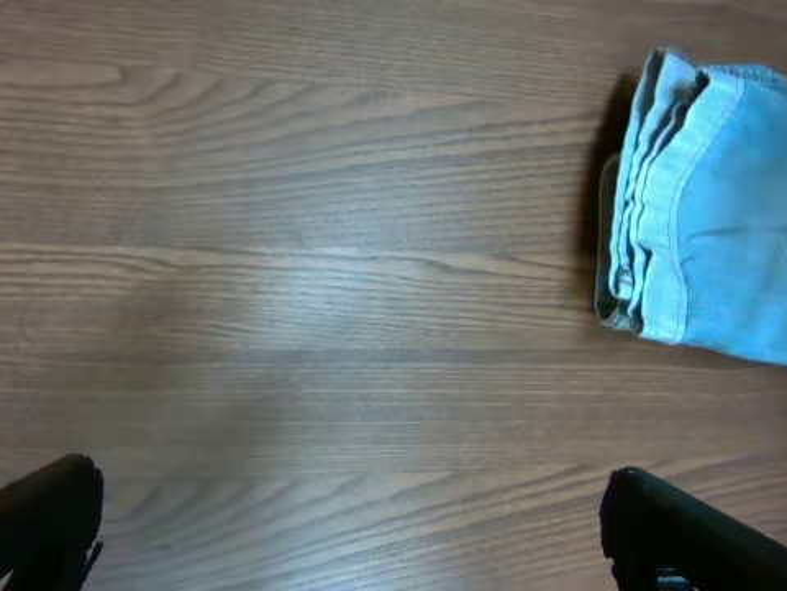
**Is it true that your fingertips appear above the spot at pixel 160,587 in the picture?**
Yes.

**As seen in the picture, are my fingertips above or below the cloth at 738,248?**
In the picture, the fingertips are below the cloth at 738,248.

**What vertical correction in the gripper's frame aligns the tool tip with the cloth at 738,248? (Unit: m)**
You'd move 0.076 m down.

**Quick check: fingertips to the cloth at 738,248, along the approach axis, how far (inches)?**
Close to 12.5 in.

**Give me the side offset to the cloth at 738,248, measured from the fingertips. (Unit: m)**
About 0.298 m to the right, I think.

